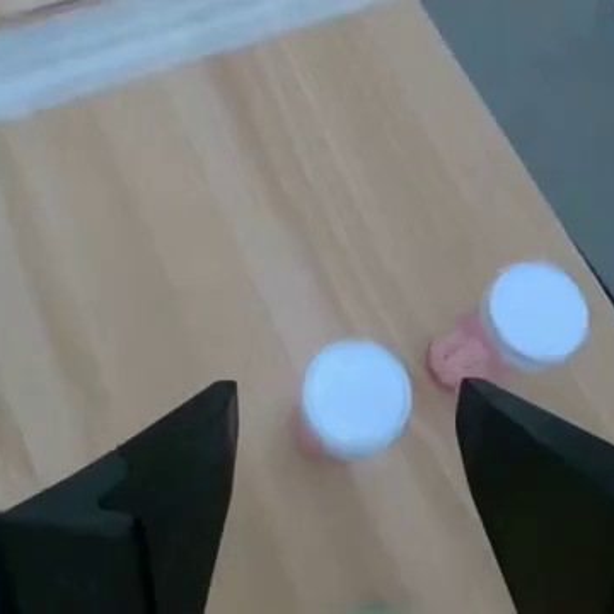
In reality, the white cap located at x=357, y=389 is 0.026 metres wide.
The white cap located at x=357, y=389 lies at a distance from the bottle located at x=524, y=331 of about 0.046 metres.
